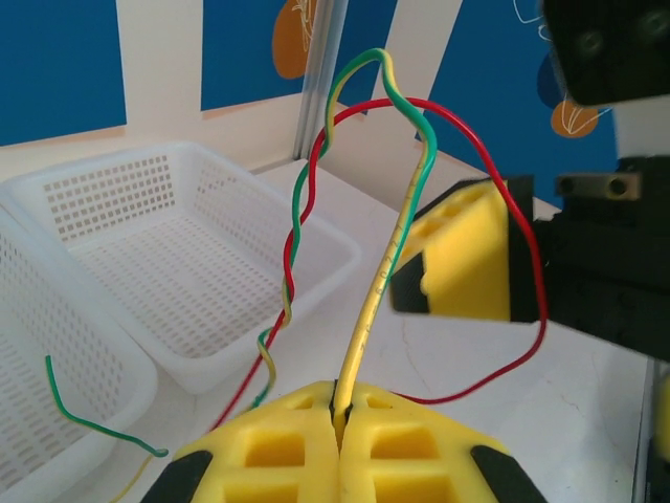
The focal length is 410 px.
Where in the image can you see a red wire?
[496,178]

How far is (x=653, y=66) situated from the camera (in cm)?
11.4

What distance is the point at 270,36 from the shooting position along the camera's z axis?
68.5 cm

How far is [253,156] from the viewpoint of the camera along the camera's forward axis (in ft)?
2.661

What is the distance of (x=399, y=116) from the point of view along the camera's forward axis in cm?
76.5

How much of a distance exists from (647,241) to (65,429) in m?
0.435

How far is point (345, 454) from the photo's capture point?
0.205 ft

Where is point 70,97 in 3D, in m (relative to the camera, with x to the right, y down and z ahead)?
(-0.317, -0.183, 0.488)

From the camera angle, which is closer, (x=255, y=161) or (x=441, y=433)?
(x=441, y=433)

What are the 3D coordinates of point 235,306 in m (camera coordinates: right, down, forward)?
(-0.124, 0.069, 0.509)

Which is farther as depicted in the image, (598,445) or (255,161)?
(255,161)

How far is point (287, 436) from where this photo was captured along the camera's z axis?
72 mm

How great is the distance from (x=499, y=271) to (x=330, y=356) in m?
0.354

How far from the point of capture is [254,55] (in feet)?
2.229

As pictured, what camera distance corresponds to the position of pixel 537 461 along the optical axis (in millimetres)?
436

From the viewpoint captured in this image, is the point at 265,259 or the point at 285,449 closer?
the point at 285,449

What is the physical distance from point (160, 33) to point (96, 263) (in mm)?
310

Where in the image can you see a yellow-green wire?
(383, 278)

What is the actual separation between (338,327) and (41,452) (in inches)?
12.55
